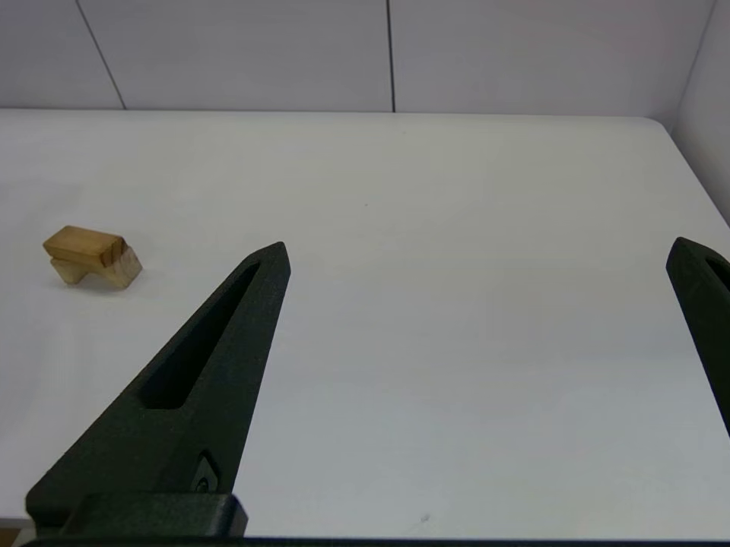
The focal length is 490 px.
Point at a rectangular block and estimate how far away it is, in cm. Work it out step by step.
Location: (84, 246)
Edges: (49, 239), (121, 255)
Span in pixels = sqrt((121 - 49)**2 + (255 - 239)**2) = 74 px
Actual span ~ 6.2 cm
Distance = focal length * actual span / span in pixels = 490 * 6.2 / 74 = 41.1 cm
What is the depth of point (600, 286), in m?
0.436
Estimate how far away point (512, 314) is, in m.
0.411
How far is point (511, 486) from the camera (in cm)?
30.1
